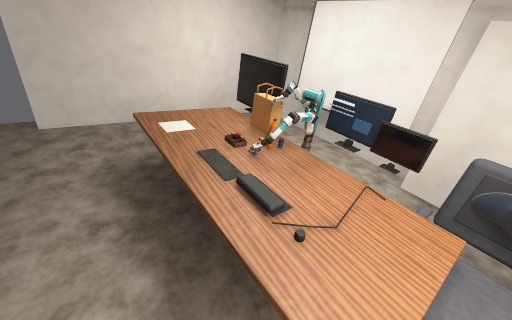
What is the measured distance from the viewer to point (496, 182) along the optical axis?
169.4 cm

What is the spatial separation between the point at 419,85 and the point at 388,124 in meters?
1.467

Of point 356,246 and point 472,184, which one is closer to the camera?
point 356,246

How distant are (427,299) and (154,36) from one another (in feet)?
16.235

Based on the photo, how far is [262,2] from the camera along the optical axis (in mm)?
4990

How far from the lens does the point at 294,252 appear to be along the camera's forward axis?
1.296m

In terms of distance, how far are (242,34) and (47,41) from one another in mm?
3438

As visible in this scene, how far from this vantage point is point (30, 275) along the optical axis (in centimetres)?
170.0

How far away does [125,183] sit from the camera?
9.175 ft

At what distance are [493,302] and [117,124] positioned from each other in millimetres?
5274

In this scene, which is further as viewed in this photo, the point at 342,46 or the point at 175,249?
the point at 342,46

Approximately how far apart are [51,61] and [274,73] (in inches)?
133.89

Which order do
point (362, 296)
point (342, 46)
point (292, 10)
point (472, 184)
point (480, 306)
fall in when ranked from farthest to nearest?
point (292, 10), point (342, 46), point (472, 184), point (480, 306), point (362, 296)

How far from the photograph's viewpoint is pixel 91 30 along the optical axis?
3522 mm

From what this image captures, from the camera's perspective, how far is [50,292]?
5.312 feet

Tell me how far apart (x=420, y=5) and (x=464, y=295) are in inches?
132.45

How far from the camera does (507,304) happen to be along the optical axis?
56.58 inches

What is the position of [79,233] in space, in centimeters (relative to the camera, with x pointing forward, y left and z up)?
(207.9, 163.2, -68.0)

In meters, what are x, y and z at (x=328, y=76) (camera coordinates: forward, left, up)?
(4.186, -1.349, 1.554)

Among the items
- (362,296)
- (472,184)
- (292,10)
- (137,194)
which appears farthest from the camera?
(292,10)

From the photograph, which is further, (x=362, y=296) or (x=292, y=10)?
(x=292, y=10)

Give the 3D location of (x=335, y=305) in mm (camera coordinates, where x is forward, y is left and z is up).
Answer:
(1060, -375, -686)

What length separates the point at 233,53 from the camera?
512.7 cm
